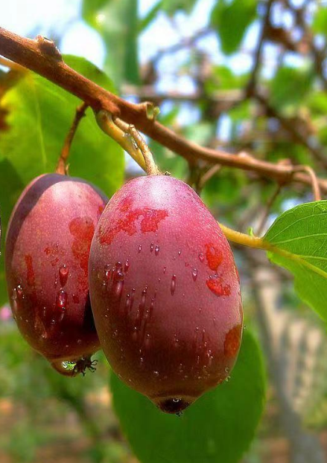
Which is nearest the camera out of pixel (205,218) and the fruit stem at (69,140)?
pixel (205,218)
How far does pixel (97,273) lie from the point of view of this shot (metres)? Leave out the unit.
0.136
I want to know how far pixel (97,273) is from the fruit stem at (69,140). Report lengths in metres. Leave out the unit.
0.040
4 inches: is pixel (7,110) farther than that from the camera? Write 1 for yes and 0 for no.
1
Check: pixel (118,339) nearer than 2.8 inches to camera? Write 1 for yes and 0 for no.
0
